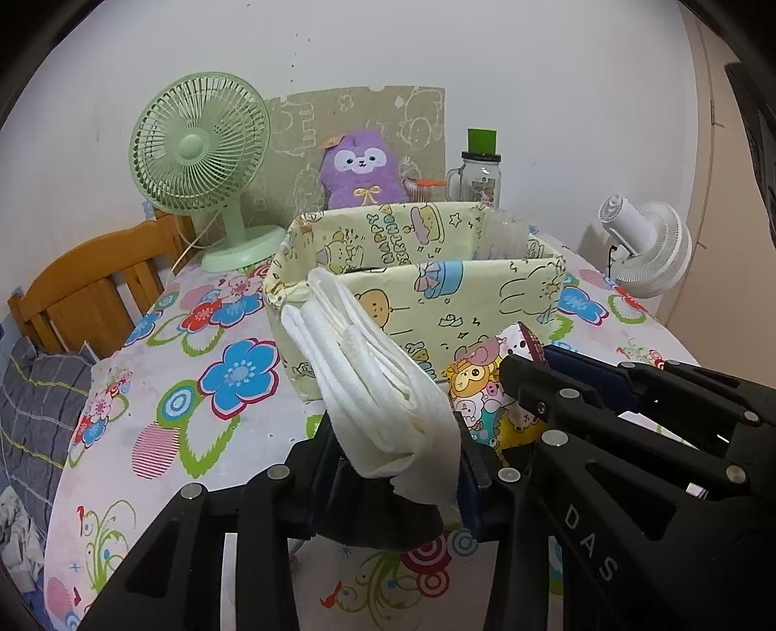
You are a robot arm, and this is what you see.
> If you faced the camera, which of your ears, left or right, would be farther from the green desk fan?
left
> After a 90-degree counterclockwise rotation of the image, is the green desk fan positioned below or above the purple plush?
below
> If the camera's near clipping plane were pushed steadily outward, which of the green desk fan or the purple plush would get clipped first?
the green desk fan
> Suppose we store range-from-camera for the purple plush and the green desk fan. Which gets the minimum of the two ranges, the green desk fan or the purple plush?
the green desk fan
